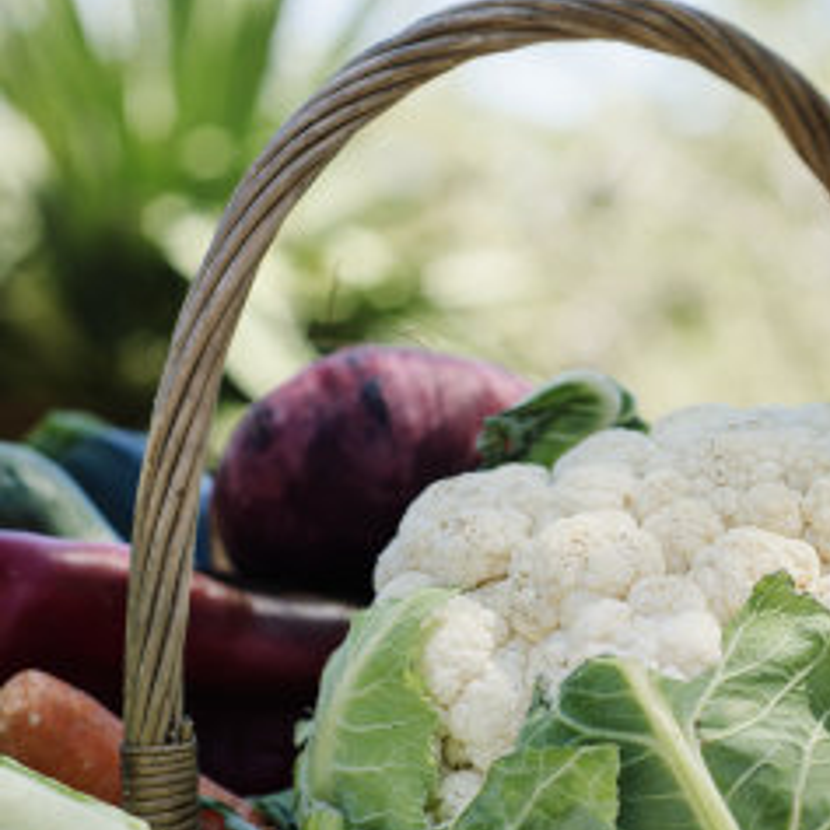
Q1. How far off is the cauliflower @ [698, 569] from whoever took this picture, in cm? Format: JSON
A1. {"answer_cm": 87.2}

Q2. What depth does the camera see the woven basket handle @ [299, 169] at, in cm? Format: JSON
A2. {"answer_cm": 85.7}

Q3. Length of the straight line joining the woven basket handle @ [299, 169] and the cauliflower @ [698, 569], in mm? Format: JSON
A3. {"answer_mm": 153}

